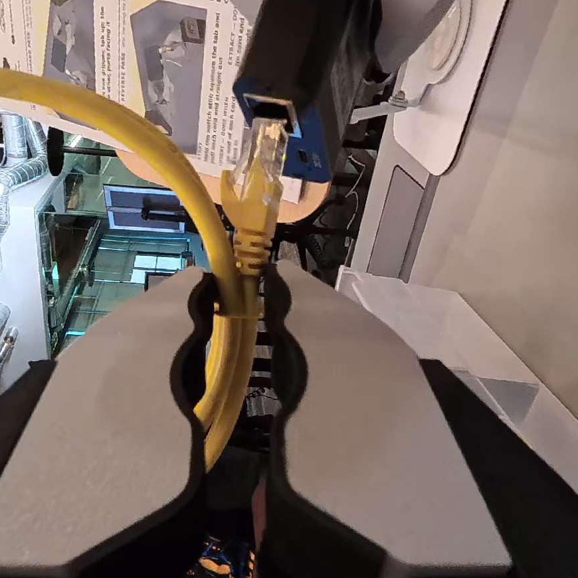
The switch @ 307,18 or the surface at 234,454: which one is nearer the camera? the switch @ 307,18
Which sits in front relative to the camera, the surface at 100,63 or the surface at 113,351? the surface at 113,351
How far off is the switch @ 307,18 from the surface at 471,285, in inches? No need to be exact. 14 inches
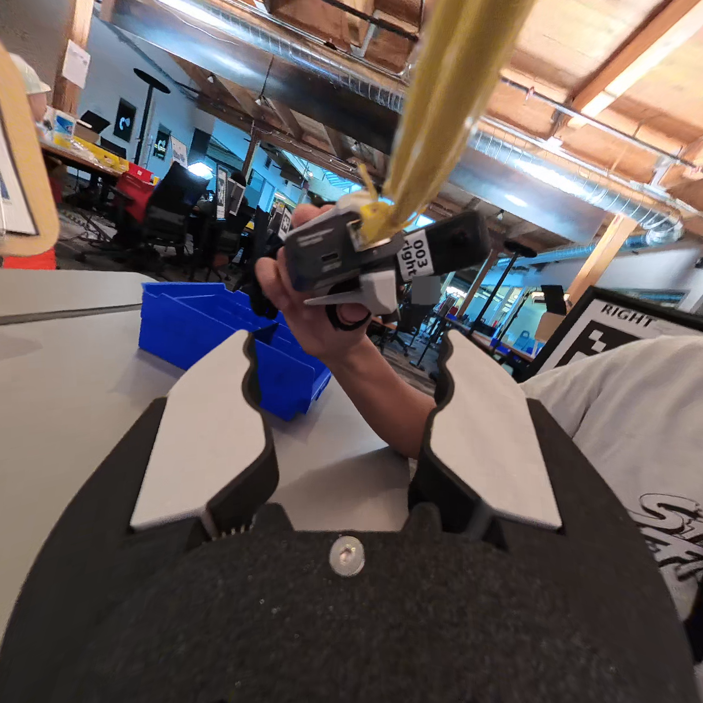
The surface at 521,553 or the framed marker board @ 608,334: which one is nearer the camera? the surface at 521,553
Which sits in front relative to the camera, the blue bin @ 213,327 or the switch @ 334,256? the switch
How far off is the framed marker board @ 608,334 from the blue bin @ 213,327, in inches? No need to be exact. 30 inches
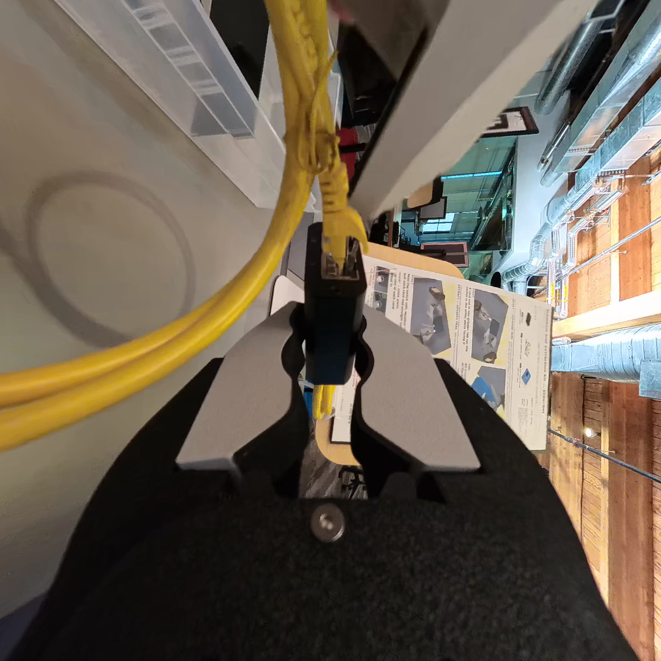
The surface at 199,69 or the switch @ 332,322: which one is nearer the camera? the switch @ 332,322
Which sits in front relative to the camera, the surface at 611,159 or the plug @ 336,229? the plug @ 336,229
How far off is the plug @ 336,229 from the surface at 531,170, in inches? No need to be exact. 260 inches
